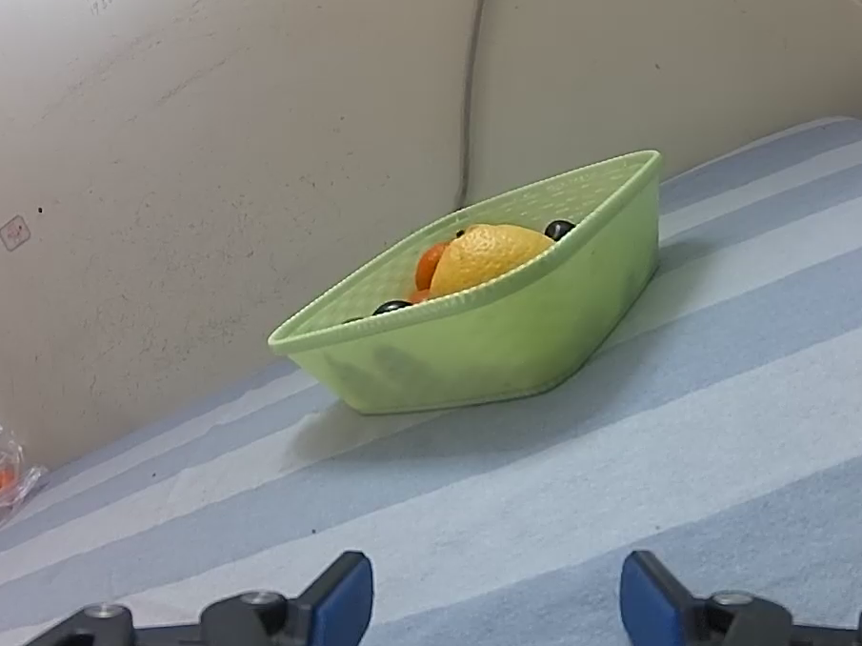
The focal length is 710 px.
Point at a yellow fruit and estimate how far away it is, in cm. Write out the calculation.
Location: (487, 252)
Opposite edges: (433, 275), (531, 230)
Apparent span = √((531 − 433)² + (275 − 230)²) = 108 px
True span ≈ 4.4 cm
Distance from the camera = focal length × true span / apparent span = 710 × 4.4 / 108 = 28.9 cm
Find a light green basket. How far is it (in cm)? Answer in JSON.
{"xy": [512, 334], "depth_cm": 26.1}
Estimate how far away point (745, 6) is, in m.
0.455
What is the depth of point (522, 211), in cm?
40.8
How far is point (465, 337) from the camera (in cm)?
26.5
